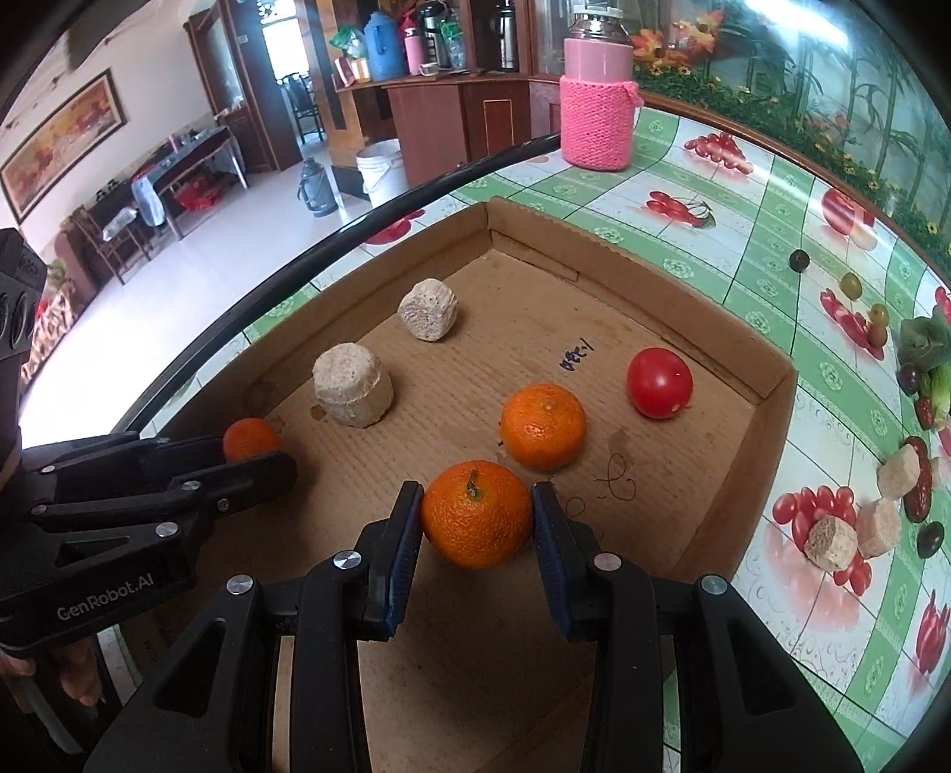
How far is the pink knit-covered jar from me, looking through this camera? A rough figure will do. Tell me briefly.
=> I'd estimate 245 mm.
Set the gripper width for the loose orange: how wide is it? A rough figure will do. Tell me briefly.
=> Looks like 32 mm.
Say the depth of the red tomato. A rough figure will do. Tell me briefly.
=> Estimated at 134 mm.
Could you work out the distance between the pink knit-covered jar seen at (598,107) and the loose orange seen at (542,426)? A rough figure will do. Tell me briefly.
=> Best guess: 315 mm.
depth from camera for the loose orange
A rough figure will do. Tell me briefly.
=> 126 mm.
